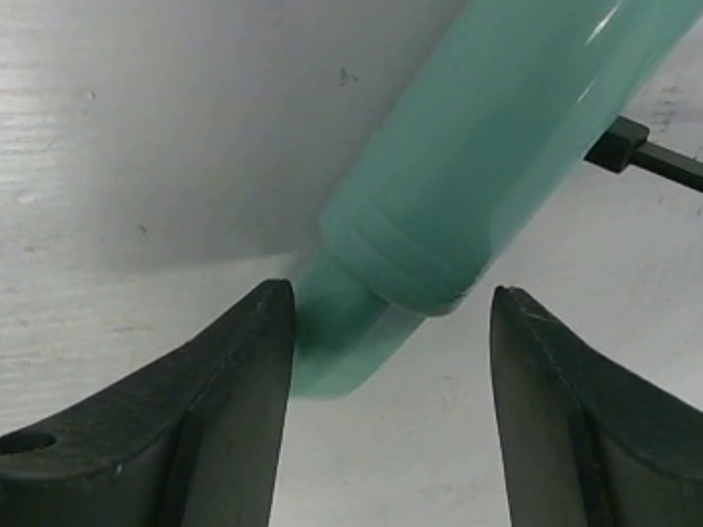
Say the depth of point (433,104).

approximately 124 mm

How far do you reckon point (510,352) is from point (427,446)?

approximately 103 mm

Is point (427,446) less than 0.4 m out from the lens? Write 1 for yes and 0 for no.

1

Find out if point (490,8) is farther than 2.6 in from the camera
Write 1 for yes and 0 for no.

1

